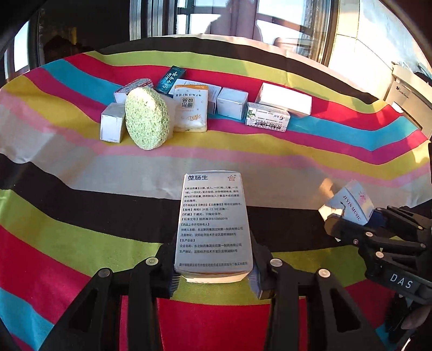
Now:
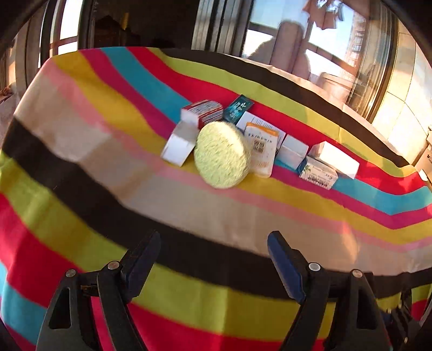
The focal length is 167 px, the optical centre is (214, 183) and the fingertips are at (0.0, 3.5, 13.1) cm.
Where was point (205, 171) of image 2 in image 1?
[137, 138]
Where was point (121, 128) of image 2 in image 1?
[64, 125]
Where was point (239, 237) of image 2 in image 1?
[172, 188]
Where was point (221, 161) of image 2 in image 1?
[144, 123]
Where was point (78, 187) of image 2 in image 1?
[32, 181]
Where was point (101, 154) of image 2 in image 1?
[49, 150]
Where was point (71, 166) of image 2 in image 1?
[24, 167]
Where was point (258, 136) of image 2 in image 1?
[186, 94]
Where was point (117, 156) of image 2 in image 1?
[62, 148]
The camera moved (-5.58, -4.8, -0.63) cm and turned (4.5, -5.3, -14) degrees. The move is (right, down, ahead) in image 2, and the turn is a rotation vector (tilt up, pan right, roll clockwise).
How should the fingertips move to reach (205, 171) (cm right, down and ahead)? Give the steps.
Same point in image 1: (137, 138)
Lens distortion: too large to triangulate
Estimated depth ≈ 21.8 cm
Right of the camera = (x - centre x) · depth / focal length = (205 - 214) · 21.8 / 167 = -1.2 cm
Down from the camera = (y - centre y) · depth / focal length = (171 - 183) · 21.8 / 167 = -1.6 cm
From the fingertips = (right, down, depth) - fingertips = (-1.2, -1.6, 21.8) - (0.0, 3.5, 13.1) = (-1.2, -5.1, 8.7) cm
Between the fingers? no
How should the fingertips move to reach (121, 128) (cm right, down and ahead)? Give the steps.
Same point in image 1: (64, 125)
Lens distortion: too large to triangulate
Estimated depth ≈ 20.2 cm
Right of the camera ≈ -13.3 cm
Down from the camera ≈ -7.9 cm
From the fingertips = (right, down, depth) - fingertips = (-13.3, -7.9, 20.2) - (0.0, 3.5, 13.1) = (-13.3, -11.4, 7.1) cm
Between the fingers? no
